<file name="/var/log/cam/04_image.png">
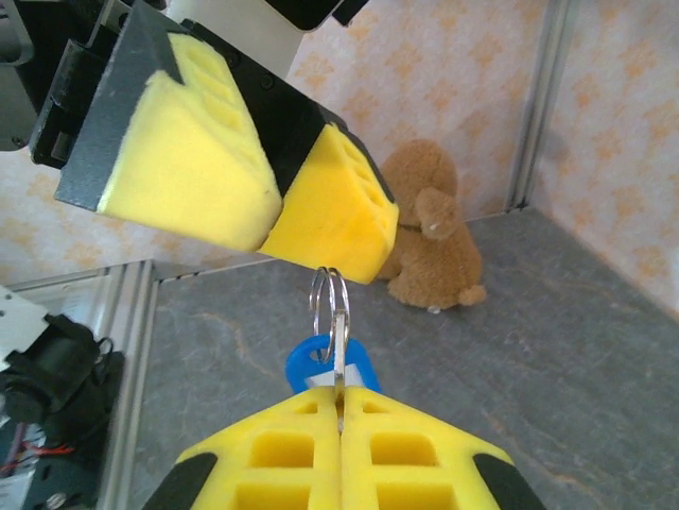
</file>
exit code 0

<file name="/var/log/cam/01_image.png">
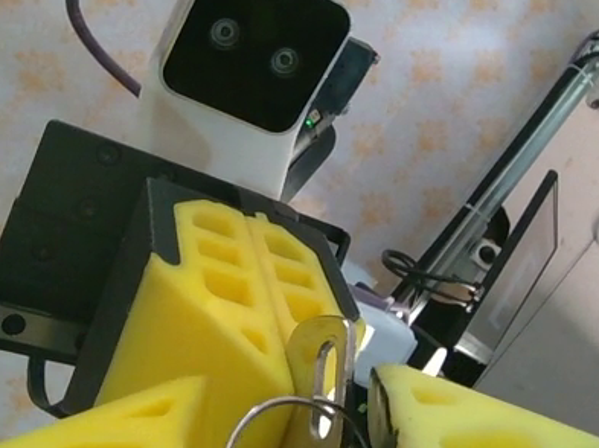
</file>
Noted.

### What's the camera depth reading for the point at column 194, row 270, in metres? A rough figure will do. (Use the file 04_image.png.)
0.77 m

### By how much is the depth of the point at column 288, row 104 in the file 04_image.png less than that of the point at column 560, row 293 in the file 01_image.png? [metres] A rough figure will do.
2.90 m

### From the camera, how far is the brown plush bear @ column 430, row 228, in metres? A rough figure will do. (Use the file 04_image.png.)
0.47 m

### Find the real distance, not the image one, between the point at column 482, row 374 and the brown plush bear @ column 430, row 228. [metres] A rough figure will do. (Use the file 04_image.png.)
0.19 m

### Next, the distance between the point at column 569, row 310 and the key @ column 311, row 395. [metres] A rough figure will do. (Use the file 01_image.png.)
3.33 m

